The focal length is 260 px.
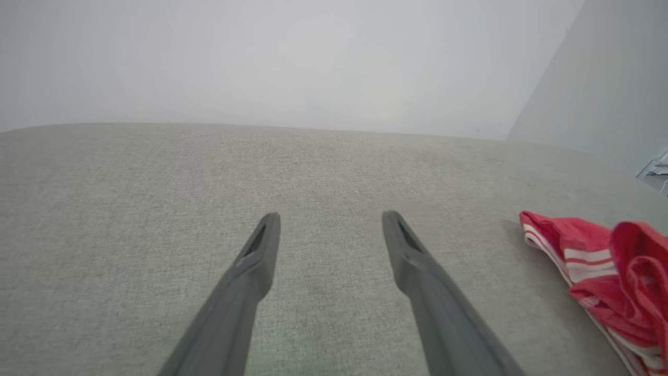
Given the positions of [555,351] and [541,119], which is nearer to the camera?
[555,351]

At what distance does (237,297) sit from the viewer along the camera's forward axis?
69mm

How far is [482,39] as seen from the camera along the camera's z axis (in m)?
0.538

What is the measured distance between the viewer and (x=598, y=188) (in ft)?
1.177

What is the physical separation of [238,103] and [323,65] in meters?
0.178

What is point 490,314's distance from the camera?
0.173m

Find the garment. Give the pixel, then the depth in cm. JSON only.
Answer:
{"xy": [590, 256], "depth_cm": 19.5}

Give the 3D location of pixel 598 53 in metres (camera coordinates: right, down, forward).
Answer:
(0.588, -0.277, 0.543)

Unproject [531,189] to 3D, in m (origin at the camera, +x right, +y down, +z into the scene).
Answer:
(0.243, 0.014, 0.312)

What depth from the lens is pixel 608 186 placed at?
14.98 inches

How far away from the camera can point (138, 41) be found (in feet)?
1.291

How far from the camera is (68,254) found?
0.165 m

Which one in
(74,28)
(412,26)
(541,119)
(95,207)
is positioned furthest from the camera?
(541,119)

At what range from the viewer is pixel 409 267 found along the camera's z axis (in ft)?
0.254

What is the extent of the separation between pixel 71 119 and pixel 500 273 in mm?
661

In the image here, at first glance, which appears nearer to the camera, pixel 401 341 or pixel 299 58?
pixel 401 341

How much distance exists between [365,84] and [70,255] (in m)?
0.504

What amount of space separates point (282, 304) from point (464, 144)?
363 millimetres
